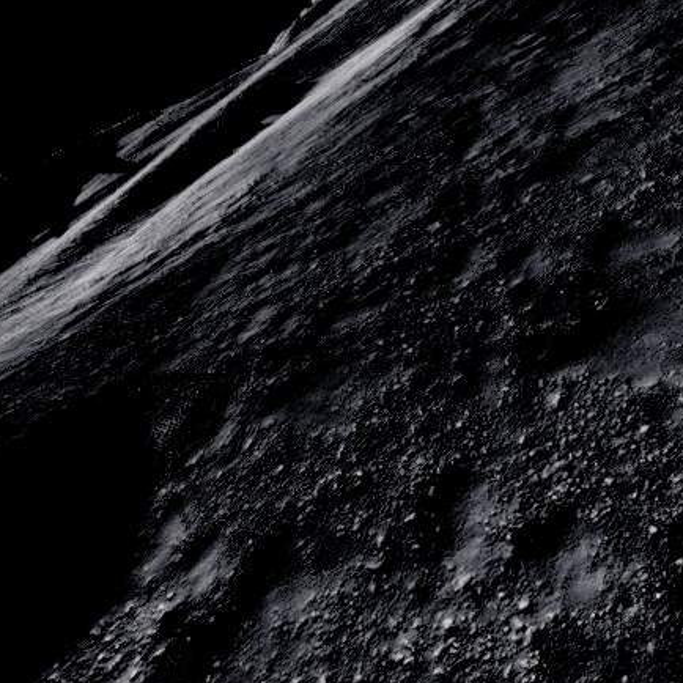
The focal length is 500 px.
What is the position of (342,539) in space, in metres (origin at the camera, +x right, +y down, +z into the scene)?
(0.01, 2.10, 5.49)

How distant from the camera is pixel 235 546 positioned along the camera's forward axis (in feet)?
20.1

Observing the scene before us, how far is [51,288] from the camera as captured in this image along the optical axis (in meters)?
21.5

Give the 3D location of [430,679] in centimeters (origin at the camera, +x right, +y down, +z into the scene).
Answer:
(72, 271, 418)

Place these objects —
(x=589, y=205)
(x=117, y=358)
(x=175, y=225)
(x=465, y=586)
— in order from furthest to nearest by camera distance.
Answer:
(x=175, y=225), (x=117, y=358), (x=589, y=205), (x=465, y=586)

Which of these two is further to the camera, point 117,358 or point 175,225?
point 175,225

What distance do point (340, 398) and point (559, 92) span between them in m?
8.38

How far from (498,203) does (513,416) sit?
14.4 feet

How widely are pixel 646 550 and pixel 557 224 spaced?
4746mm

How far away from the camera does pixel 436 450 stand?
5.66 m

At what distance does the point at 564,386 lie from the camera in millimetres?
5426

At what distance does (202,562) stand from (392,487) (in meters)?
2.58

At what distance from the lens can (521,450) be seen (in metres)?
5.16

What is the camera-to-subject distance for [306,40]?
5443 cm

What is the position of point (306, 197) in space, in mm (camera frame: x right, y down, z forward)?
(-940, -3854, 13190)

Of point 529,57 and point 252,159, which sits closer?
point 529,57

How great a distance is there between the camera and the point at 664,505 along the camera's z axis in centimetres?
420

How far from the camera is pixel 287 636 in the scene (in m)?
5.03

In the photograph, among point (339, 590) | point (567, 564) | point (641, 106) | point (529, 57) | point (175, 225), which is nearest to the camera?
point (567, 564)

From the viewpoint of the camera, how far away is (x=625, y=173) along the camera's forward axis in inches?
291

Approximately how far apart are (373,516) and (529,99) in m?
9.76

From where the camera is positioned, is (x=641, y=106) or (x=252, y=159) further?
(x=252, y=159)

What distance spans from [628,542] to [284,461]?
398 cm
